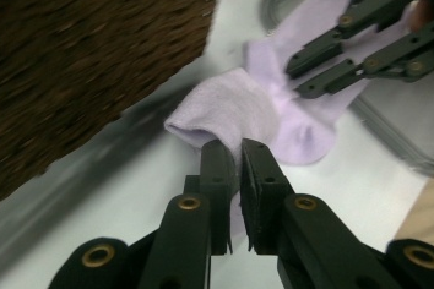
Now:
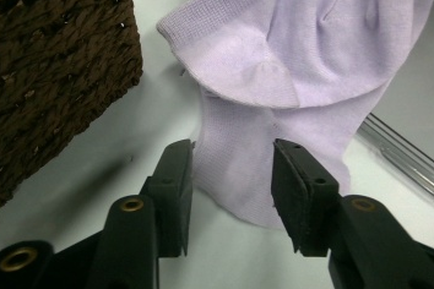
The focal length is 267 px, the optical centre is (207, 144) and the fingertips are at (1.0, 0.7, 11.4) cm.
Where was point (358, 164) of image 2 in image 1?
[346, 127]
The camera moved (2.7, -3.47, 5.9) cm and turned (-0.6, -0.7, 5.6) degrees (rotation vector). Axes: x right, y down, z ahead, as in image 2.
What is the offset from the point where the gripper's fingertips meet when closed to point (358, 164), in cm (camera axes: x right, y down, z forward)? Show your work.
Match in image 1: (346, 127)
Lens distortion: small
With the camera's turn undone = (346, 127) rotated by (0.6, 0.7, -5.6) degrees = (348, 110)
Shift in y = 110 - 164 = -54 px
Pixels from centre = 110 - 144 = -34 px
Depth = (focal length * move down - pixels from centre * move ahead) / shift = (267 * (-3.47) - (-34) * 5.9) / (-54) = (-926.49 - (-200.6)) / (-54) = -725.89 / (-54) = 13.4 cm
Right of the camera = (x - centre x) * depth / focal length = (358 - 207) * 13.4 / 267 = 7.6 cm
Down from the camera = (y - centre y) * depth / focal length = (164 - 144) * 13.4 / 267 = 1.0 cm
From the fingertips = (right, down, depth) - fingertips = (7.6, 1.0, 13.4) - (1.0, 0.7, 11.4) = (6.6, 0.3, 2.0) cm
Between the fingers? no
